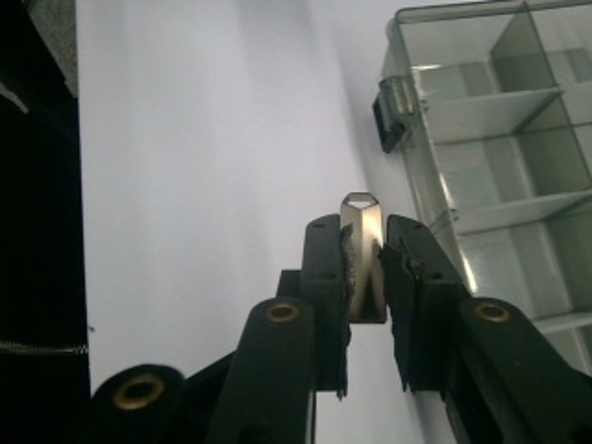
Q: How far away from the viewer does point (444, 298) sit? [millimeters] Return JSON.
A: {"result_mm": 69}
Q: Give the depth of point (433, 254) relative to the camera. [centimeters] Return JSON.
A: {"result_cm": 7.8}
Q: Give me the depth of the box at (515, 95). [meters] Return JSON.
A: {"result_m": 0.164}
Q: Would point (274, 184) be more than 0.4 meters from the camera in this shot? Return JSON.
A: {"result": false}
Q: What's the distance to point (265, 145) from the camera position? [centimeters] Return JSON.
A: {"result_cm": 20.4}
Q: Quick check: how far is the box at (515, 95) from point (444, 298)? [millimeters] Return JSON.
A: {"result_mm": 135}
